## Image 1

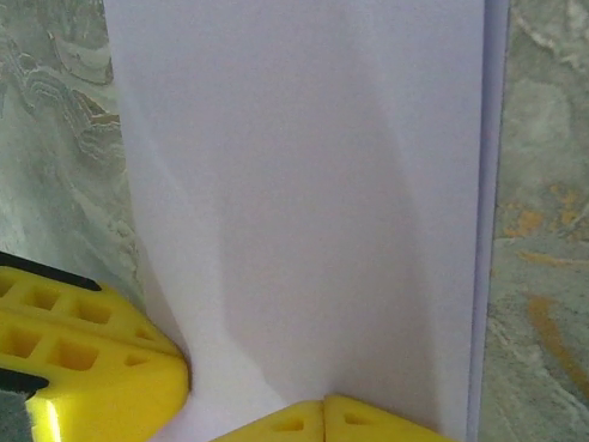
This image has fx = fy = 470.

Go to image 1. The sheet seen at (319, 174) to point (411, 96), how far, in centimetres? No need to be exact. 2 cm
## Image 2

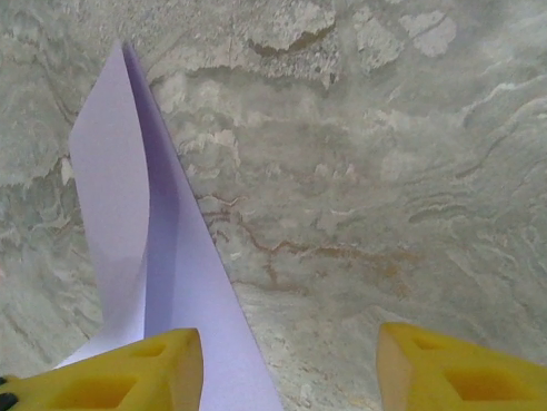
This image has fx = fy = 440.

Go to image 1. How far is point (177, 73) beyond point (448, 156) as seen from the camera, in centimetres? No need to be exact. 4 cm
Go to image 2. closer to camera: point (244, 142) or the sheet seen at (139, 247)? point (244, 142)
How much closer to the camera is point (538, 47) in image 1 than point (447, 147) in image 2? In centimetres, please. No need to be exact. 6 cm
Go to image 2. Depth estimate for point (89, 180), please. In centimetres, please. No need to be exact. 27 cm
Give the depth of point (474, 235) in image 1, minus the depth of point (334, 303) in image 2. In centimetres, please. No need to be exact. -8 cm
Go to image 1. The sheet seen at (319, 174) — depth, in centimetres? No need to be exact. 9 cm
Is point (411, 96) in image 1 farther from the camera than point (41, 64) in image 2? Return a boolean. false
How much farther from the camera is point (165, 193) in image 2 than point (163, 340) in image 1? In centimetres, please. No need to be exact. 9 cm
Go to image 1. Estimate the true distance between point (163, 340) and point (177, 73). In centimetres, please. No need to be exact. 7 cm
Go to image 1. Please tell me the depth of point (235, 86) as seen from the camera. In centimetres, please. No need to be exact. 10 cm
